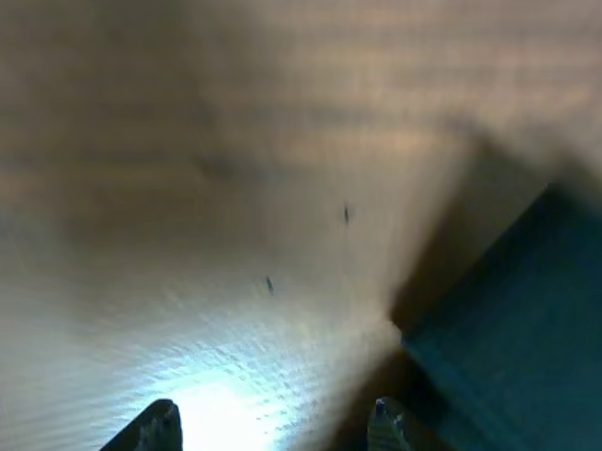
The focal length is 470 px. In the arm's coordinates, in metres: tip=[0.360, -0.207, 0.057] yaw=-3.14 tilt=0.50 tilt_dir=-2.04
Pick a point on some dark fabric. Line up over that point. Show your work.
Dark fabric: pixel (569, 348)
Spot straight below the gripper: (228, 354)
Gap right in the picture ≈ 0.116 m
Gap up in the picture ≈ 0.003 m
Picture right, in the arm's axes = (cos(yaw), sin(yaw)) = (cos(-3.14), sin(-3.14)) = (-1.000, -0.002)
Picture up, in the arm's axes = (-sin(yaw), cos(yaw)) = (0.002, -1.000)
Move = gap right × picture right + gap up × picture up = 0.116 × (-1.000, -0.002) + 0.003 × (0.002, -1.000) = (-0.116, -0.003) m
New position = tip + move = (0.360, -0.207) + (-0.116, -0.003) = (0.244, -0.210) m
Distance to move = √((-0.116)² + (-0.003)²) = 0.116 m
Lined up before the move (within 0.02 m)? 0.116 ≥ 0.02, so no
